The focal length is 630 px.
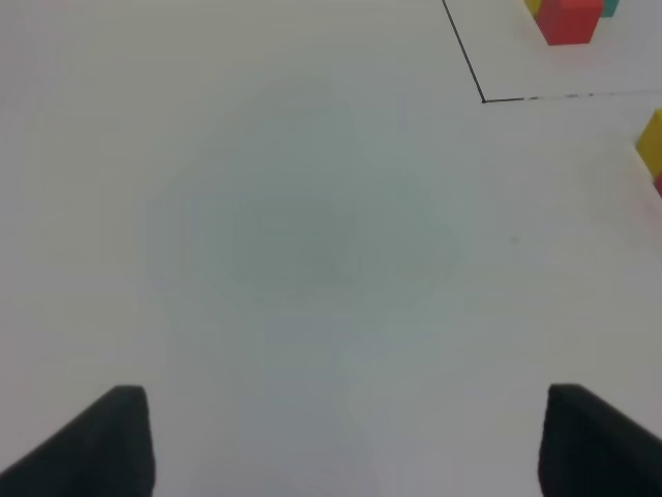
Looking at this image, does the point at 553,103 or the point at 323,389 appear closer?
the point at 323,389

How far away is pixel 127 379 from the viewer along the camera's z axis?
1.227 feet

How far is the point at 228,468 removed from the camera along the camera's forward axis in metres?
0.344

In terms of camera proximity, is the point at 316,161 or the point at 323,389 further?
the point at 316,161

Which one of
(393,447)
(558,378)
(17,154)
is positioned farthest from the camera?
(17,154)

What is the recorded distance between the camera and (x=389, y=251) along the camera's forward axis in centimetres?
43.6

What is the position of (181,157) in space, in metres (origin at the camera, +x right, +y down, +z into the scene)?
(-0.114, -0.067, 0.487)

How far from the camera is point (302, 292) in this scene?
1.360ft

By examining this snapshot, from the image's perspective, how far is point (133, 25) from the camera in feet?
1.925

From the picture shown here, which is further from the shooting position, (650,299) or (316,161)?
(316,161)

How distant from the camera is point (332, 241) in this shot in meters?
0.440

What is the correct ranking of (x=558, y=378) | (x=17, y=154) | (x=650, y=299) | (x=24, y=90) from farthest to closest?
(x=24, y=90), (x=17, y=154), (x=650, y=299), (x=558, y=378)

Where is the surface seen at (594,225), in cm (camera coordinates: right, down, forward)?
(19.0, -1.4, 45.5)

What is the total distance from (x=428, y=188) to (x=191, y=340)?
0.206 meters

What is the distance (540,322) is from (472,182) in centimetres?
12.4

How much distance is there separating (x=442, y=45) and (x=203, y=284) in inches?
12.87

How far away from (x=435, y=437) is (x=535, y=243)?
16.3cm

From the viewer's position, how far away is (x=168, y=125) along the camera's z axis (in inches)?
19.99

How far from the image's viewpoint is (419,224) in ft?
1.481

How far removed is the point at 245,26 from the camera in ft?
1.938

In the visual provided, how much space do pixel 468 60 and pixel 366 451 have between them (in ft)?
1.220

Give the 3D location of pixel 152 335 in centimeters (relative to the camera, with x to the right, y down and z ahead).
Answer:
(-11.0, 5.6, 39.2)

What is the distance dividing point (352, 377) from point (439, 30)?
0.367 metres
